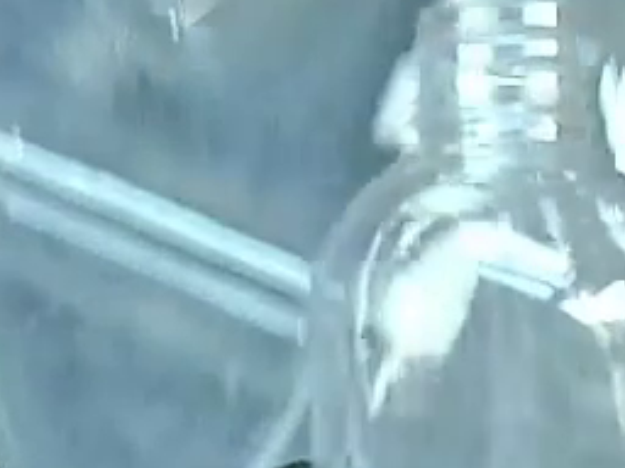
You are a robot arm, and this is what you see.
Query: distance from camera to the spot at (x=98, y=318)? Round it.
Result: Close to 28 cm.
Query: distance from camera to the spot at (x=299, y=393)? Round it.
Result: Close to 27 cm.
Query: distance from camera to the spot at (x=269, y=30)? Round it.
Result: Close to 27 cm.
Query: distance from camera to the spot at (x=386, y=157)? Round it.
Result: Close to 26 cm.
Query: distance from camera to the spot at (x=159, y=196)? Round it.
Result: Close to 27 cm.
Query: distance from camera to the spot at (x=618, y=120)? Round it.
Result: Close to 25 cm.
